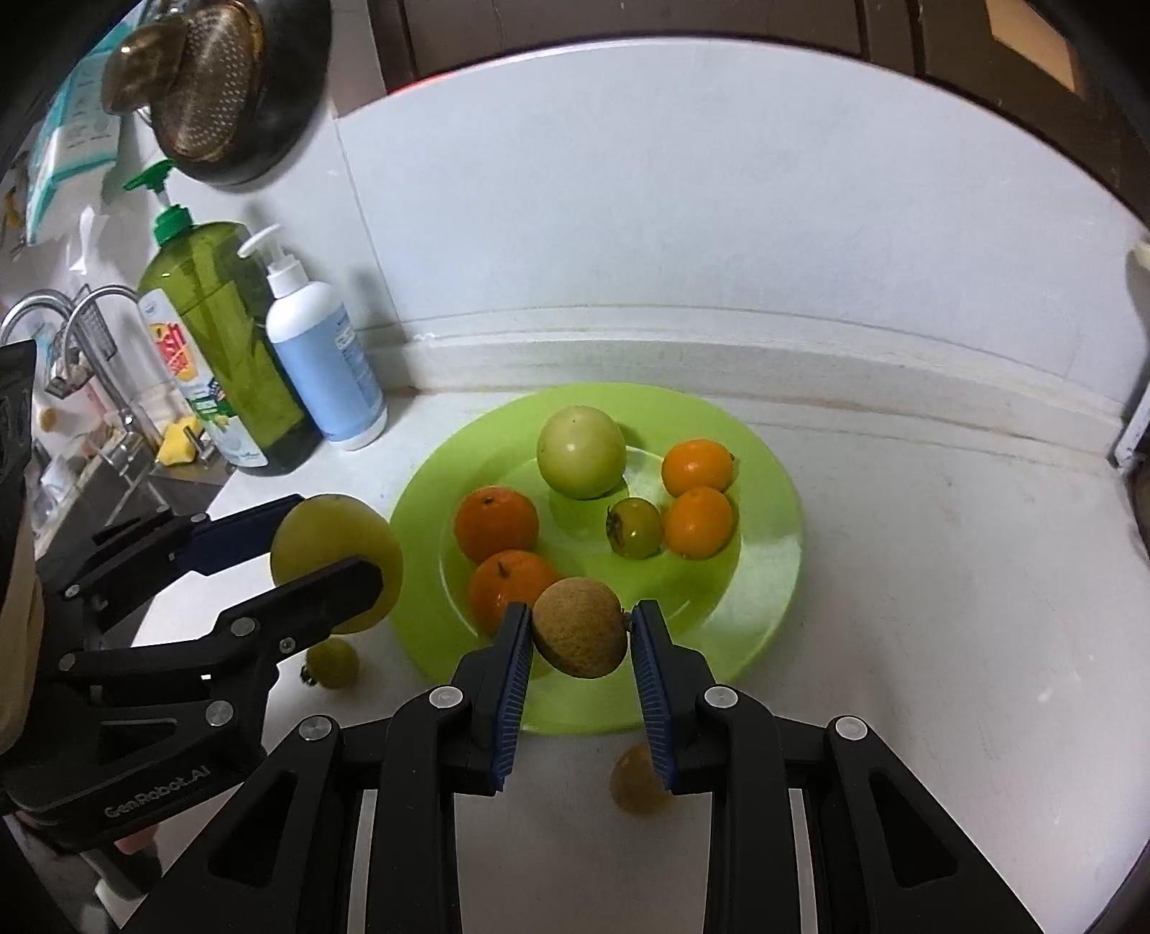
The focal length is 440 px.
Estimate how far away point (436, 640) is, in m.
0.191
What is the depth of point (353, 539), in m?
0.127
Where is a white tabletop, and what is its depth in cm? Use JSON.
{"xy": [935, 589], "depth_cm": 18.2}
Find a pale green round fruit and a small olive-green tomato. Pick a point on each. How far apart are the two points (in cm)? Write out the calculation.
Pale green round fruit: pixel (581, 451), depth ~ 22.8 cm
Small olive-green tomato: pixel (635, 528), depth ~ 20.5 cm
Offset in the image plane ~ 4.5 cm
Depth offset = 22.8 - 20.5 = 2.3 cm
Total distance = sqrt(offset in the image plane**2 + depth offset**2) = sqrt(4.5**2 + 2.3**2) = 5.1 cm
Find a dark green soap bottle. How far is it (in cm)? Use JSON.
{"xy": [216, 345], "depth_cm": 22.6}
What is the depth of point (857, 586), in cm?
19.5
